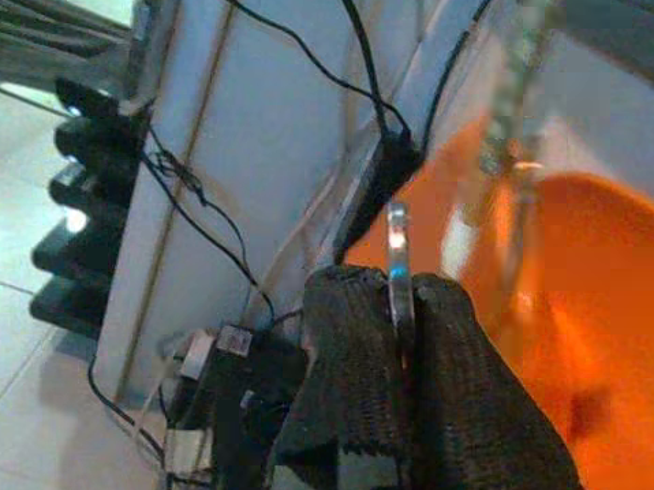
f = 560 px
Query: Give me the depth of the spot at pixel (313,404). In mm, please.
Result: 65
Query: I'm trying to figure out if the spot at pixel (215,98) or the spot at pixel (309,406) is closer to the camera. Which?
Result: spot at pixel (309,406)
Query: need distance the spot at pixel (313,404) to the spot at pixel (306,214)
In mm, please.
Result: 502
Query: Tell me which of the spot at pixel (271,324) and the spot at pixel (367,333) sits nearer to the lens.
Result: spot at pixel (367,333)
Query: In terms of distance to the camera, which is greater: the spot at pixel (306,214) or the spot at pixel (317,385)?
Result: spot at pixel (306,214)
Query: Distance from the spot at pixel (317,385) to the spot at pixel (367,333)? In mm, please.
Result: 12
